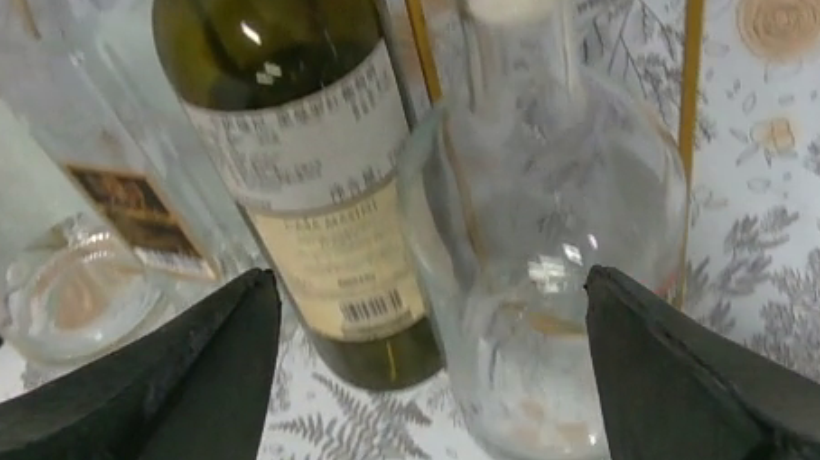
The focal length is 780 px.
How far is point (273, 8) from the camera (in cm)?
22.1
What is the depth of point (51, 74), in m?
0.27
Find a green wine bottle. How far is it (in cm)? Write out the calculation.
Location: (271, 18)
Opposite edges: (174, 87), (387, 38)
Span in the image = sqrt((387 - 174)**2 + (87 - 38)**2) = 219 px
Actual span ~ 6.6 cm
Depth = focal length * actual span / span in the image = 780 * 6.6 / 219 = 23.5 cm
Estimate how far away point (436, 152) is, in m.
0.24
